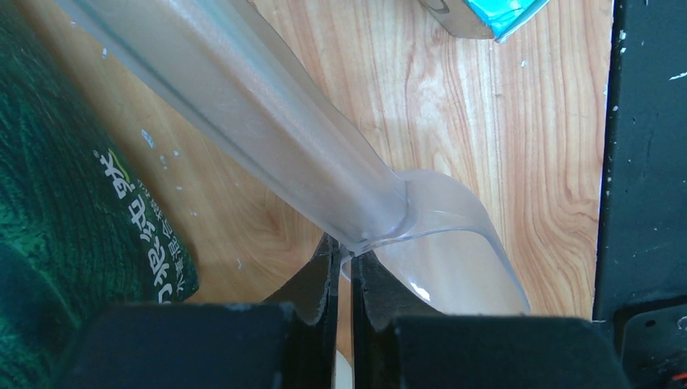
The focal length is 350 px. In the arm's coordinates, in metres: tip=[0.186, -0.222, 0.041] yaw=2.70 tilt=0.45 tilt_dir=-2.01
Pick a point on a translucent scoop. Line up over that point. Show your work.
Translucent scoop: at (267, 121)
Spot straight below the gripper: (346, 203)
Error right in the picture ~ -0.020 m
Error up in the picture ~ 0.059 m
Picture right, in the arm's axes = (cos(yaw), sin(yaw)) = (cos(2.70), sin(2.70)) = (-0.904, 0.427)
Picture up, in the arm's axes = (-sin(yaw), cos(yaw)) = (-0.427, -0.904)
Move = error right * picture right + error up * picture up = -0.020 * (-0.904, 0.427) + 0.059 * (-0.427, -0.904) = (-0.007, -0.062) m
Goal = tip + move = (0.186, -0.222) + (-0.007, -0.062) = (0.179, -0.284) m
Length of the move = sqrt((-0.007)**2 + (-0.062)**2) = 0.062 m
Lined up before the move (within 0.02 m)? 0.062 >= 0.02, so no
